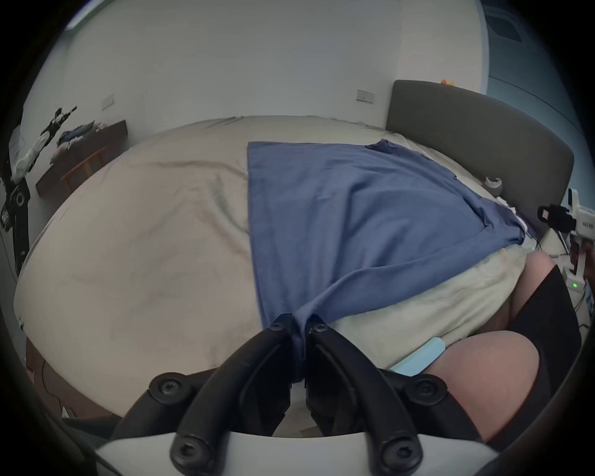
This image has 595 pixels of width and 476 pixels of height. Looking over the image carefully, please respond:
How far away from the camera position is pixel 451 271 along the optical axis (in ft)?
0.556

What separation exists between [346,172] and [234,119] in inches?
41.17

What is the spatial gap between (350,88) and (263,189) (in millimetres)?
1444

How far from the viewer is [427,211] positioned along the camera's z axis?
23.9cm

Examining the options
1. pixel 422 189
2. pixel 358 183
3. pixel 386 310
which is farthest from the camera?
pixel 422 189

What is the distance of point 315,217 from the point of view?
21.0 cm

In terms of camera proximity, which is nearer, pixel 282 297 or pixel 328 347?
pixel 328 347

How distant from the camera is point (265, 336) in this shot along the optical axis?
0.079m

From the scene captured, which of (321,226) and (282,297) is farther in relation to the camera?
(321,226)

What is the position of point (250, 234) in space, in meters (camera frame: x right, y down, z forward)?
(-0.050, -0.004, 0.183)

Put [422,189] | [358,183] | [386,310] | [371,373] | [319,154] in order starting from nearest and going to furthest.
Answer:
[371,373]
[386,310]
[358,183]
[422,189]
[319,154]

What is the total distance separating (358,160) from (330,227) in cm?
26.2

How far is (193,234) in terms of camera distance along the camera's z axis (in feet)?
0.573

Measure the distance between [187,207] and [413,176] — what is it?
472mm

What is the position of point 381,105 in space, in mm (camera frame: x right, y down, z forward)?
(724, -1161, 1142)

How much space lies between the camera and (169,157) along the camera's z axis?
15.32 inches

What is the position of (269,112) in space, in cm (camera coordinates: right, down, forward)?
(-21.3, -94.3, 109.2)

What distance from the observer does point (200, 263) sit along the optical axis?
15.2 centimetres

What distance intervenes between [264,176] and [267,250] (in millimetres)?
153

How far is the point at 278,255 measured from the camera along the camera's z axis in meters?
0.170

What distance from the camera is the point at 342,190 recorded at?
246 millimetres

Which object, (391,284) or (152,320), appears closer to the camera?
(152,320)

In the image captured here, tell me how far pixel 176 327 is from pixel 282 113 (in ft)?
4.693
